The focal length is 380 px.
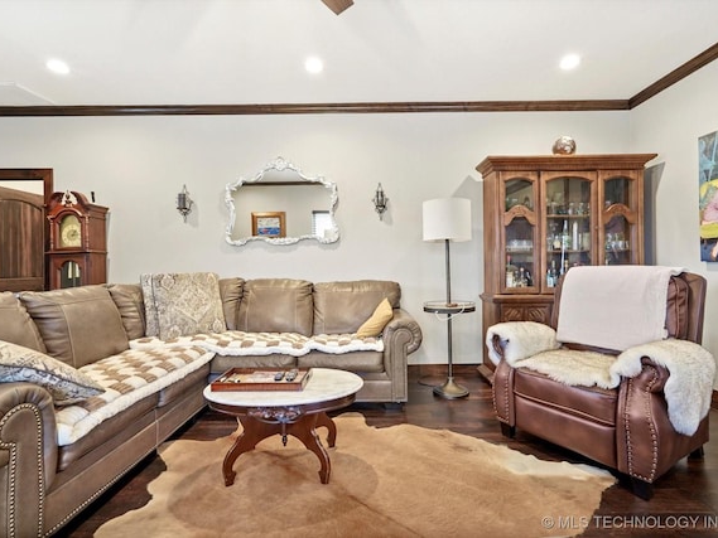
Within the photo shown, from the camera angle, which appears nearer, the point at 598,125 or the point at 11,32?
the point at 11,32

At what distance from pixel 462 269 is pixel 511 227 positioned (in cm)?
63

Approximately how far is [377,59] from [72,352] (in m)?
2.84

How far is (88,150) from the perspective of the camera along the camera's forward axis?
3792 mm

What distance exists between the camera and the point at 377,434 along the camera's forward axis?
7.71ft

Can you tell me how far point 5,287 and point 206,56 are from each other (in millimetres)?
3056

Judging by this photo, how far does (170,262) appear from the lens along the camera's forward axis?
3815 mm

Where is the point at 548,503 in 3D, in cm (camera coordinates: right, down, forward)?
(82, 102, 163)

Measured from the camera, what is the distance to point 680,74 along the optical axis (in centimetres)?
305

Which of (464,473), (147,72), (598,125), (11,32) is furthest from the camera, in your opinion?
(598,125)

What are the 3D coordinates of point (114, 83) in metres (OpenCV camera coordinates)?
(-2.08, -1.58, 3.29)

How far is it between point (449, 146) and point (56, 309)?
3378 millimetres

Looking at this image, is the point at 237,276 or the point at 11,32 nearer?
the point at 11,32

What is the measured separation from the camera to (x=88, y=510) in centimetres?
167

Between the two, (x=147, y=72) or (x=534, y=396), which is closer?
(x=534, y=396)

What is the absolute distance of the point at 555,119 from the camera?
12.2 ft

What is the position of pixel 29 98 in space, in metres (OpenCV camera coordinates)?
(-3.01, -1.56, 3.55)

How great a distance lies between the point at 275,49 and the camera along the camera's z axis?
277cm

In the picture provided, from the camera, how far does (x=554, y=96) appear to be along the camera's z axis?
3560mm

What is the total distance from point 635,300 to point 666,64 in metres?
2.21

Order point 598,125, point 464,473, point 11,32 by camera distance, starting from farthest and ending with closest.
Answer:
point 598,125 → point 11,32 → point 464,473

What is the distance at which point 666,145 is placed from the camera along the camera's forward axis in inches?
128

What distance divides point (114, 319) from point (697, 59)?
4.75m
